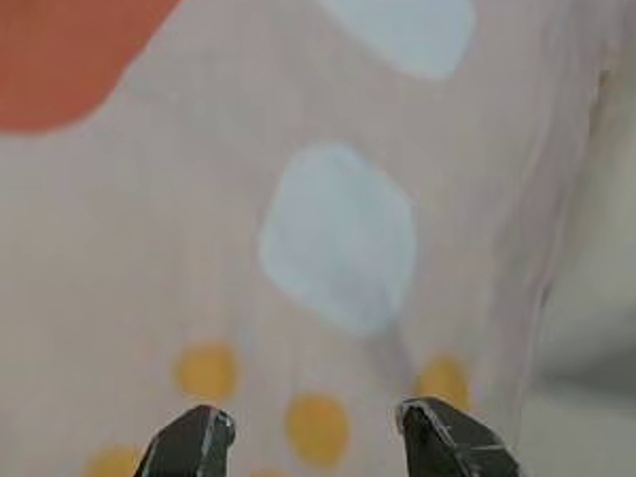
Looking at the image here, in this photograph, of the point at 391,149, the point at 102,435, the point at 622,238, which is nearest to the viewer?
the point at 102,435

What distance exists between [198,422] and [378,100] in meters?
0.115

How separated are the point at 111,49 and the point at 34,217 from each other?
5.1 centimetres

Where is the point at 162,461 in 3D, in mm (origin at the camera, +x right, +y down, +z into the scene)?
(-17, 24, 90)

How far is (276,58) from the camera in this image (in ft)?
0.662

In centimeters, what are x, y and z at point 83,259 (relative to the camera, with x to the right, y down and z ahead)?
(-4.3, 0.4, 15.9)

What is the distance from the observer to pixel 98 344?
0.488 ft

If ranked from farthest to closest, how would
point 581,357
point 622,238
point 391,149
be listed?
point 622,238
point 581,357
point 391,149

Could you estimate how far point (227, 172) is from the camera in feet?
0.587

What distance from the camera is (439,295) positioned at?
0.180 meters

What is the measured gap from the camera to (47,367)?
0.144m

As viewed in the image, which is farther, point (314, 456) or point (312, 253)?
point (312, 253)

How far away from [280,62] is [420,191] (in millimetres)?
43

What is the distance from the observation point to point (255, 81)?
0.643ft

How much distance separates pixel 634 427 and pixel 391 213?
0.134 metres

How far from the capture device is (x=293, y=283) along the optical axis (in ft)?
0.552

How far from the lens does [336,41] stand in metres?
0.209

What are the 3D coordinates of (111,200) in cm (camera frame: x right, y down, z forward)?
(-4.0, -0.7, 16.9)

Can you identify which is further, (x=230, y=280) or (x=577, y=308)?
(x=577, y=308)

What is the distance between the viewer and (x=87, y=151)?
176 mm

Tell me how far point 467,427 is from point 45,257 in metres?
0.091

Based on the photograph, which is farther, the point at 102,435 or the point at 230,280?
the point at 230,280
